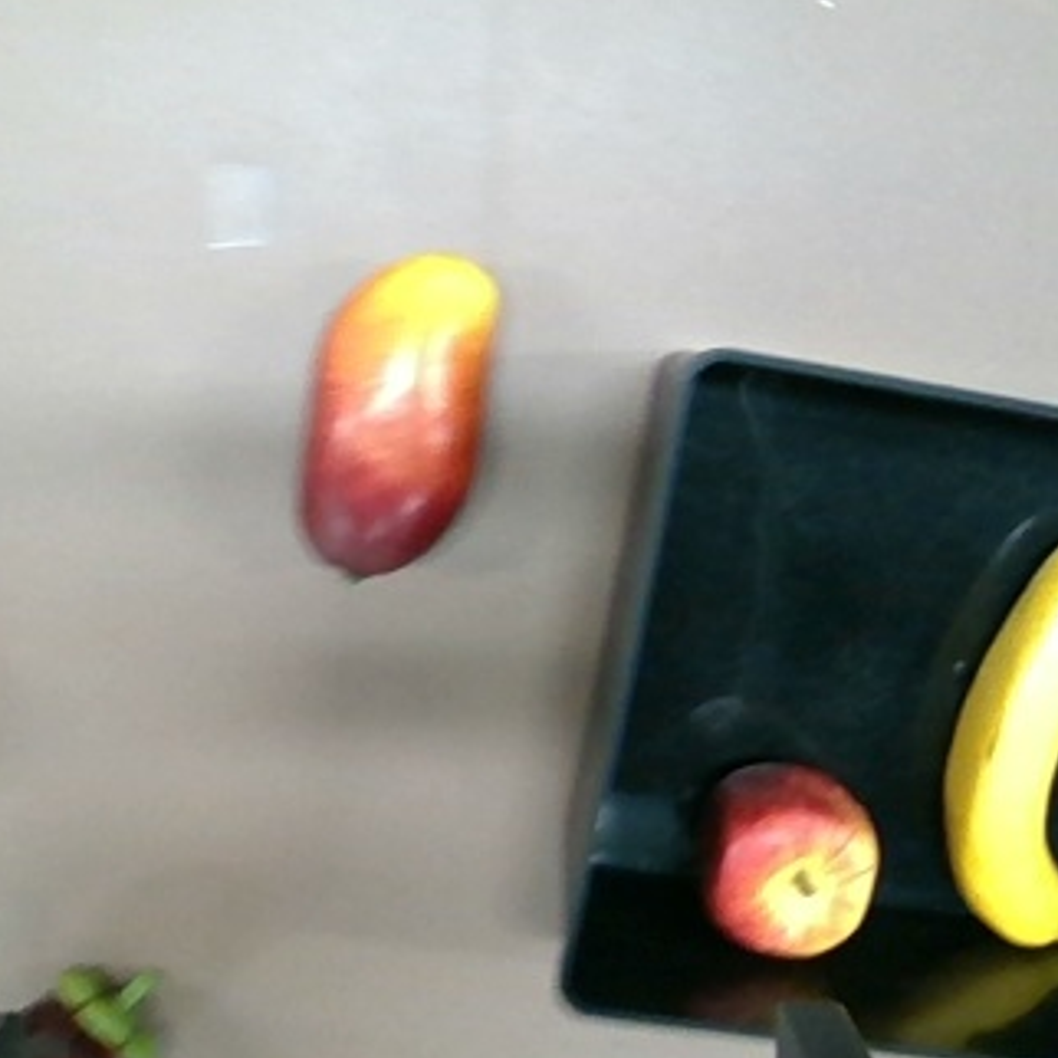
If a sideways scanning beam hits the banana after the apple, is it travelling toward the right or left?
Right

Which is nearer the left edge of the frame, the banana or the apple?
The apple

